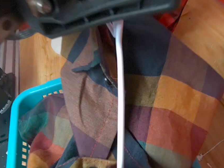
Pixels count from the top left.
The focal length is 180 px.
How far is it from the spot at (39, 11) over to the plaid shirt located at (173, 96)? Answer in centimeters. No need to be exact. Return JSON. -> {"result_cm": 13}
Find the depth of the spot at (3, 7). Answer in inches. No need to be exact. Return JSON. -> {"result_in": 4}
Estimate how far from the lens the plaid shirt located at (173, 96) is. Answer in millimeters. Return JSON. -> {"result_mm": 164}
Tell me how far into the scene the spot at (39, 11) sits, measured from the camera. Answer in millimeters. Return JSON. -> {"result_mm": 97}
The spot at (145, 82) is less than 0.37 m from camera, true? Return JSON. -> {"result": true}
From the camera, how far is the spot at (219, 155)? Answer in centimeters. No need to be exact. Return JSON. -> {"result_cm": 33}
